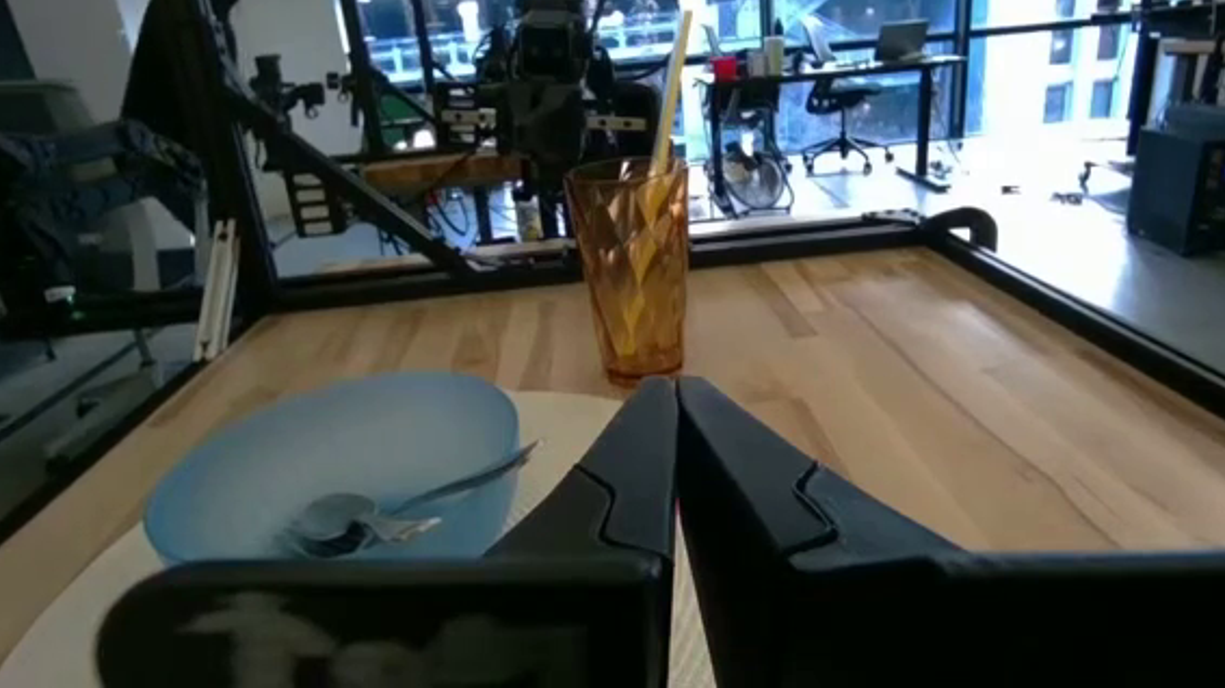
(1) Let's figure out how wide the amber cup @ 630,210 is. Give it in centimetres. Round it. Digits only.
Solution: 7
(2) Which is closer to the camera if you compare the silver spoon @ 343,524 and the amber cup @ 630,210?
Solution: silver spoon
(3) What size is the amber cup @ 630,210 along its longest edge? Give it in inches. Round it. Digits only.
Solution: 7
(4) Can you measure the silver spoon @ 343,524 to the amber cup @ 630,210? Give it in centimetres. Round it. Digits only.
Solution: 25
